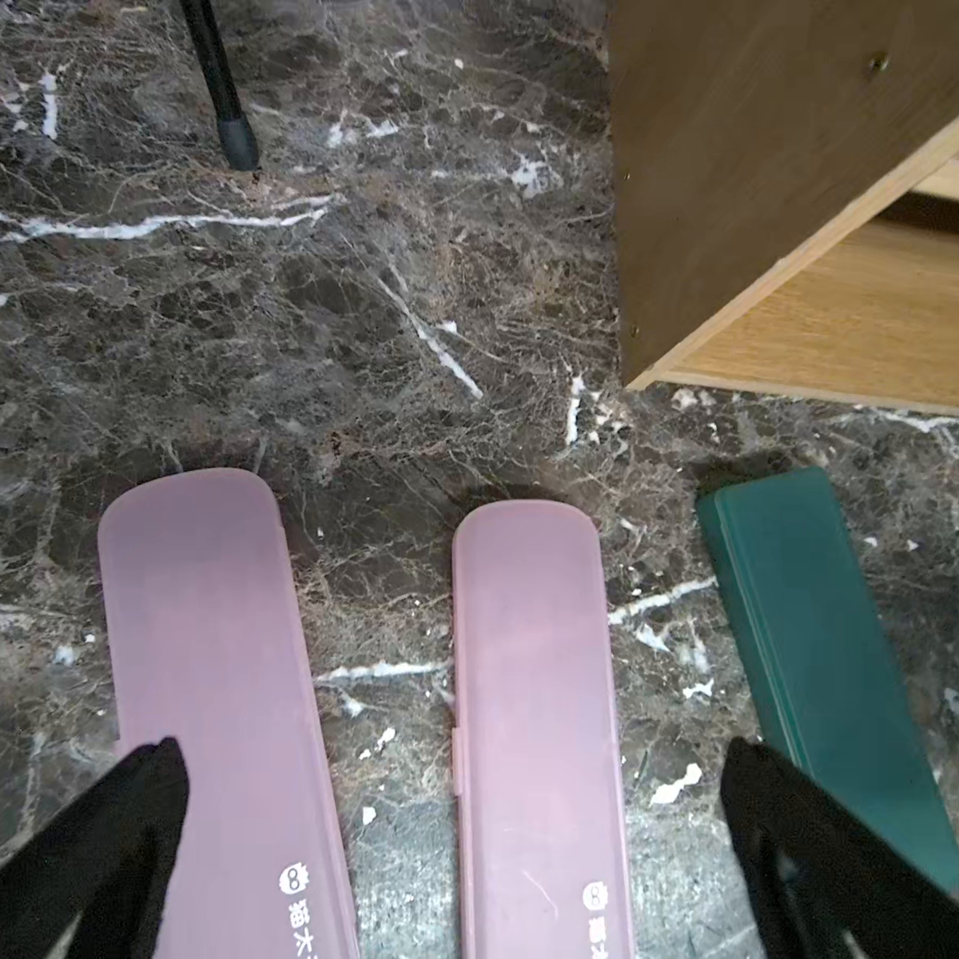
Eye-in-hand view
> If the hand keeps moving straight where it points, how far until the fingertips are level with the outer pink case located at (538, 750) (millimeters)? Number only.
98
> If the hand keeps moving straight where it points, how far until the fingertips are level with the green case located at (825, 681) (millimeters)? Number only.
127
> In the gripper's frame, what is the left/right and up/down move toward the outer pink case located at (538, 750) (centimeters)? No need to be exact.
right by 3 / down by 13
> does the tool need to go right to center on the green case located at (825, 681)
yes
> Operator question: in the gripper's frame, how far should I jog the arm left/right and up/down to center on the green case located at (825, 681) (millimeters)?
right by 177 / down by 119
